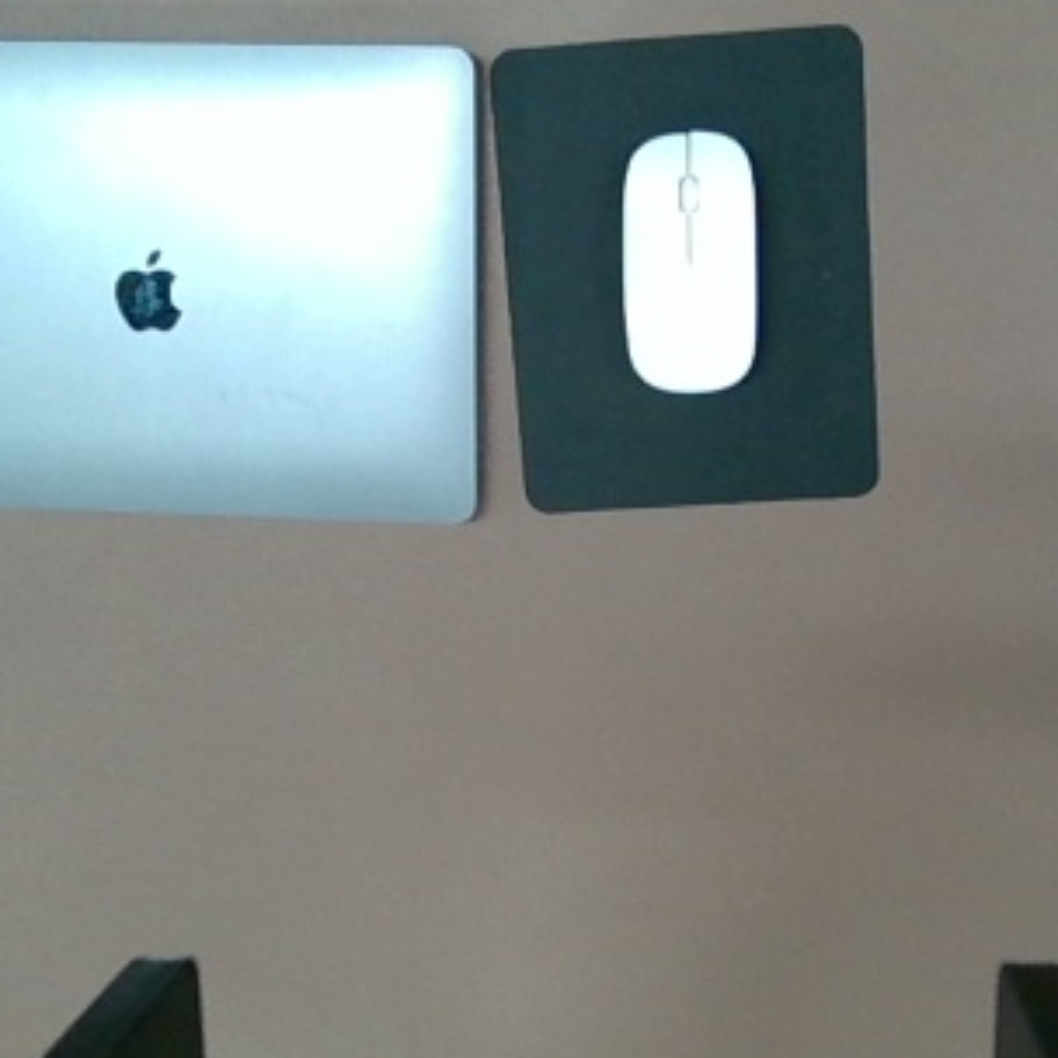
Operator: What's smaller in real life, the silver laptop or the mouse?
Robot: the mouse
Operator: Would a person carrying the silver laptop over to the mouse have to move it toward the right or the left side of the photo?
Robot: right
